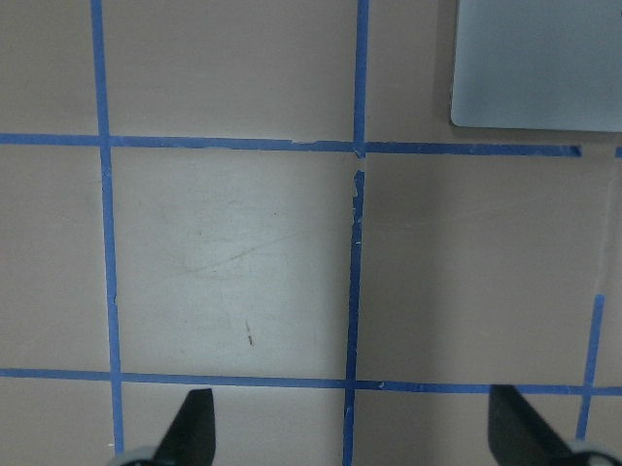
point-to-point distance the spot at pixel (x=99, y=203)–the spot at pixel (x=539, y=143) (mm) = 422
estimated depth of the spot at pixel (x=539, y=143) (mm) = 419
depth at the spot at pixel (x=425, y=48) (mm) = 407
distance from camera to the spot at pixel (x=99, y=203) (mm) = 437
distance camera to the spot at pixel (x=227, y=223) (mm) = 438
